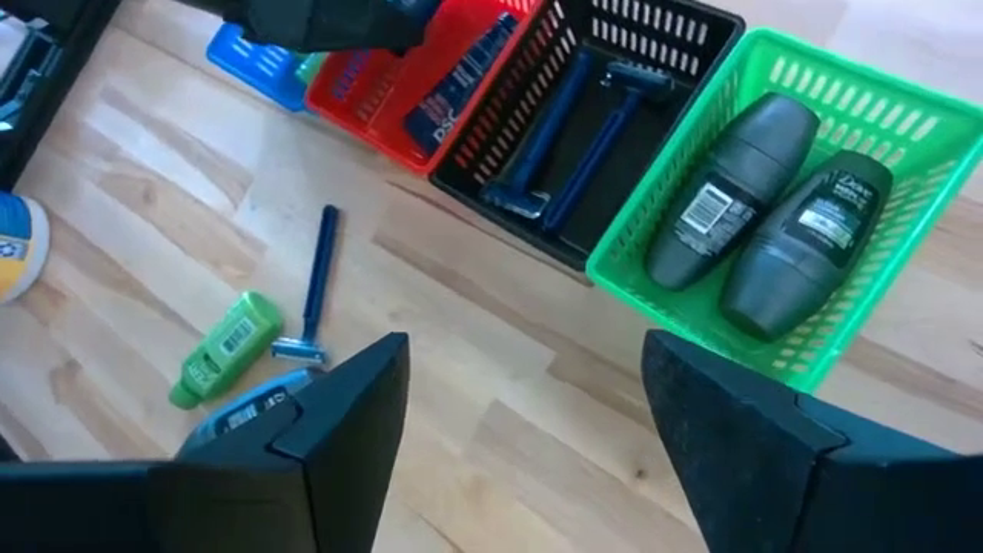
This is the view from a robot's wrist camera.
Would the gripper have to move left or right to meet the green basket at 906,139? right
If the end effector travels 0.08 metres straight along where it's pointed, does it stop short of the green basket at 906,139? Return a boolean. true
